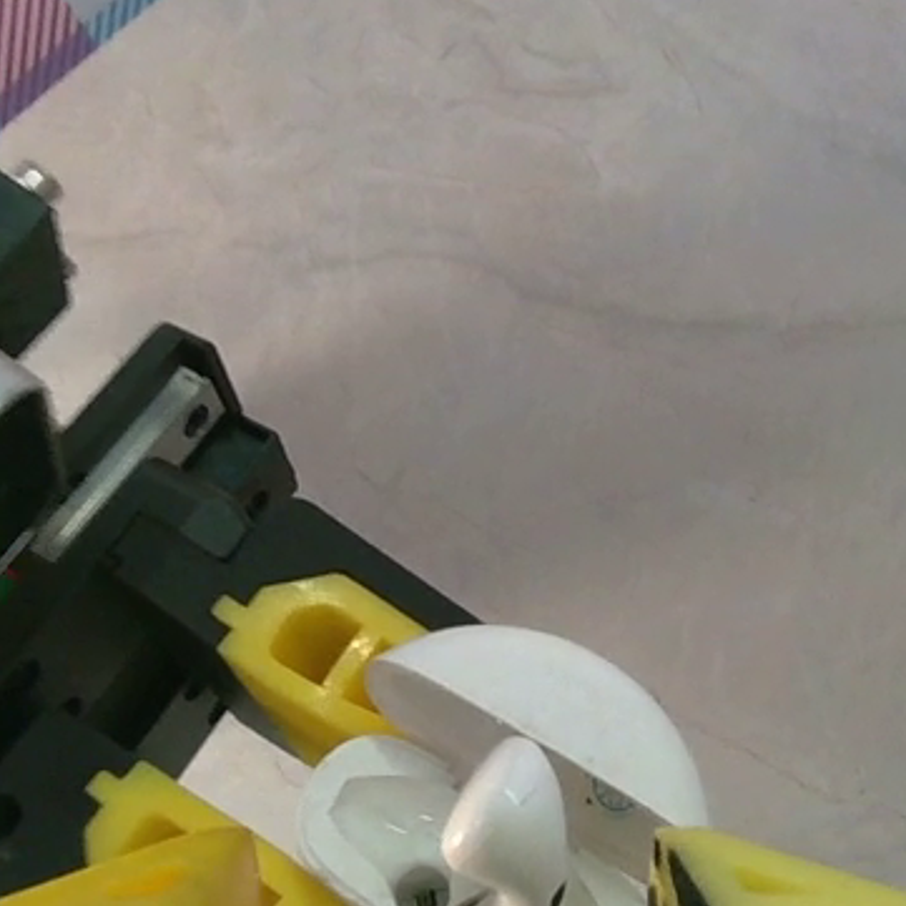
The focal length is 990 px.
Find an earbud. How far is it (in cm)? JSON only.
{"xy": [508, 819], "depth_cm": 10.9}
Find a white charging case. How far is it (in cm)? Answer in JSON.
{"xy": [475, 686], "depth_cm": 11.6}
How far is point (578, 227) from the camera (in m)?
0.43
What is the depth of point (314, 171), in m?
0.50
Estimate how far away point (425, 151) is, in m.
0.48
